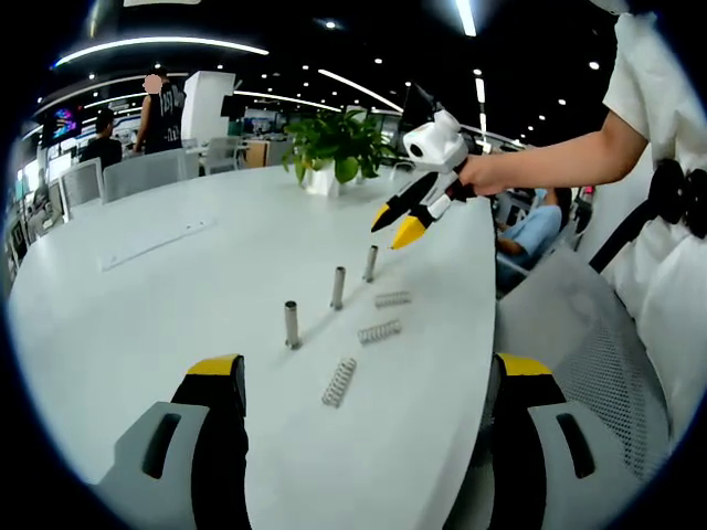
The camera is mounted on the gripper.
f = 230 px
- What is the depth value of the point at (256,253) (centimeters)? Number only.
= 38.1
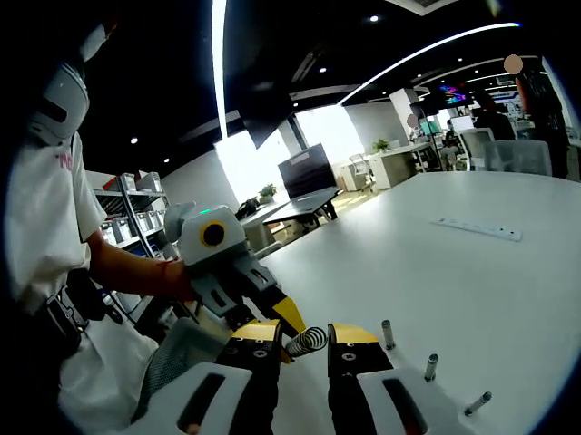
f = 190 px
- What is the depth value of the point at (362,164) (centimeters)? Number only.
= 431.1
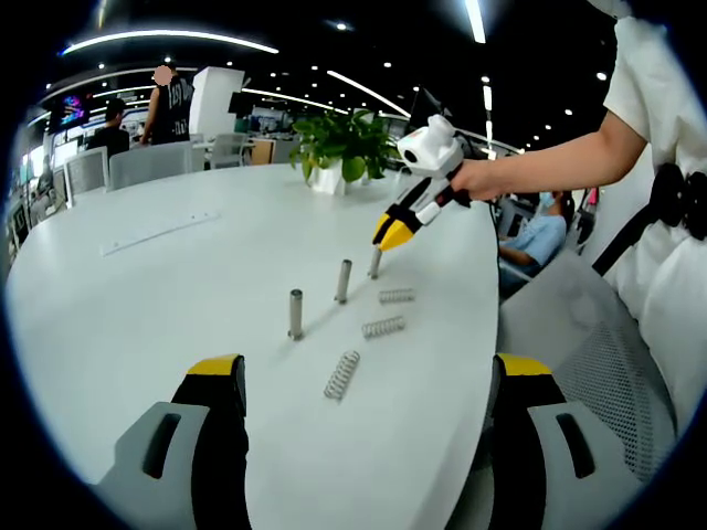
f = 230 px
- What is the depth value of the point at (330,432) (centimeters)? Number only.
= 14.8
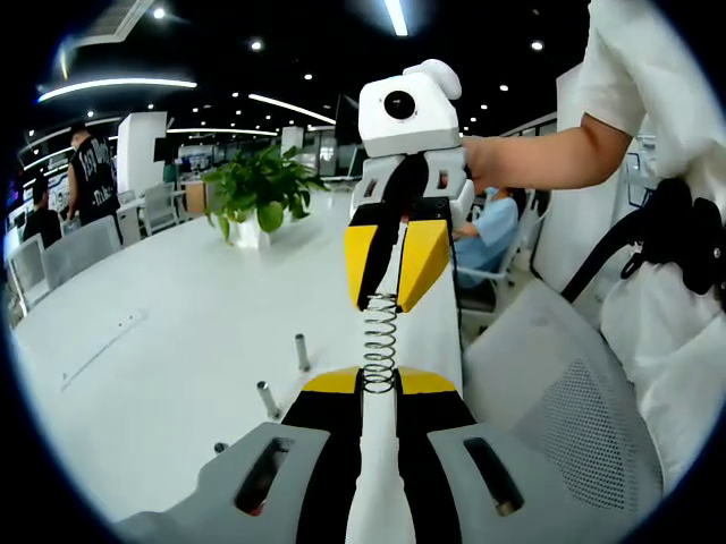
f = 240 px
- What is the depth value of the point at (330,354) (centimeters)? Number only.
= 32.7
